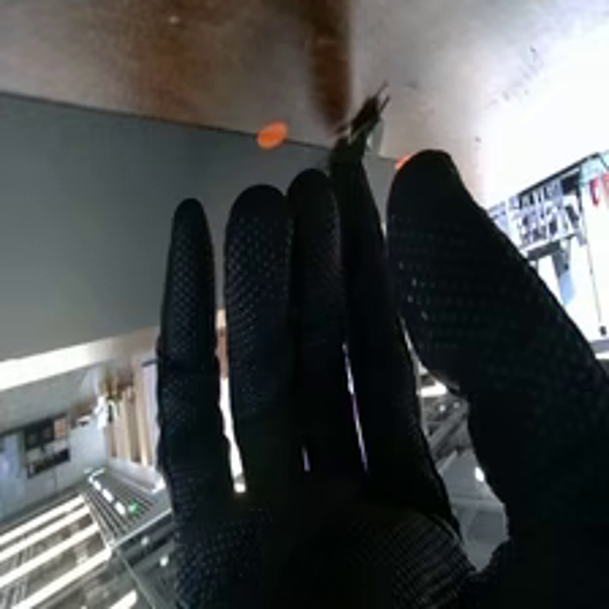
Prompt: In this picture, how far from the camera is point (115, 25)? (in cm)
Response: ~7.8 cm

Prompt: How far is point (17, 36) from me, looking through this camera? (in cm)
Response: ~7.3 cm

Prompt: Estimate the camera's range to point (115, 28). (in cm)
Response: ~7.9 cm

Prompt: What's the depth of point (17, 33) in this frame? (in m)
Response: ~0.073 m

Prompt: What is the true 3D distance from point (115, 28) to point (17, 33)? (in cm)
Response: ~2.1 cm

